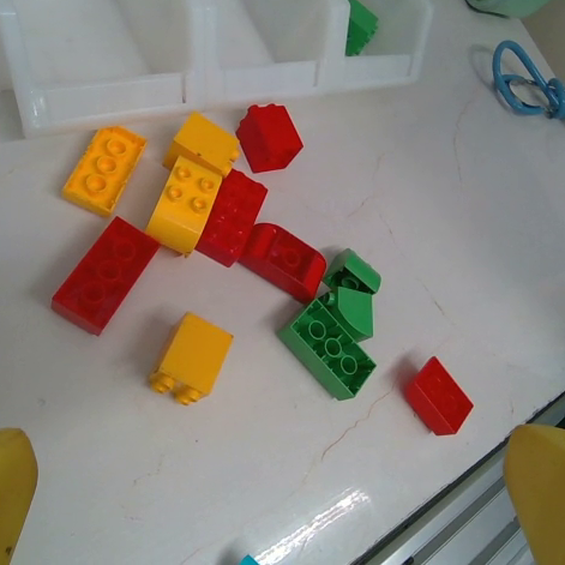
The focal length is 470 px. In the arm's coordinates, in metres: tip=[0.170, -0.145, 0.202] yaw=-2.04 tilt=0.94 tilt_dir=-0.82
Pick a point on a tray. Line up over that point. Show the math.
Tray: pixel (202, 79)
Where the gripper would land: (115, 472)
Gap right in the image ≈ 0.021 m
Gap up in the image ≈ 0.245 m
Image right, in the arm's axes = (cos(yaw), sin(yaw)) = (cos(-2.04), sin(-2.04)) = (-0.452, -0.892)
Image up, in the arm's axes = (-sin(yaw), cos(yaw)) = (0.892, -0.452)
Move = gap right × image right + gap up × image up = 0.021 × (-0.452, -0.892) + 0.245 × (0.892, -0.452) = (0.209, -0.129) m
New position = tip + move = (0.170, -0.145) + (0.209, -0.129) = (0.379, -0.274) m
Length of the move = √(0.209² + (-0.129)²) = 0.246 m
Lined up to begin with (within 0.02 m)? 0.246 ≥ 0.02, so no
